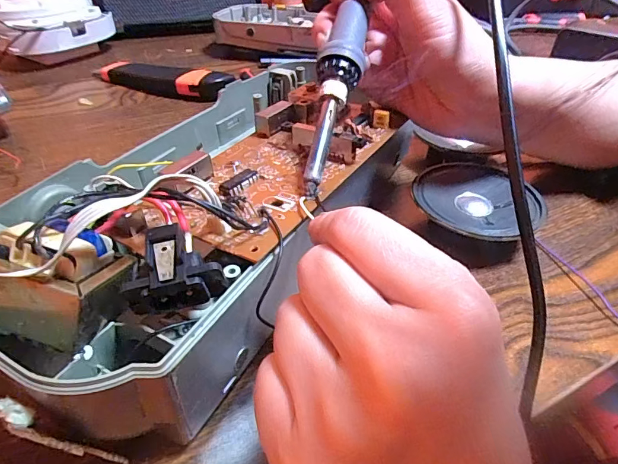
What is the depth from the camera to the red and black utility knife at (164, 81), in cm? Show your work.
Edge pixels: (93, 74), (225, 87)
Actual size across the line of sight: about 13.3 cm
Size in pixels = sqrt((225 - 93)^2 + (87 - 74)^2) = 133 px
Focal length: about 420 px
Depth = focal length * actual size / size in pixels = 420 * 13.3 / 133 = 42.0 cm
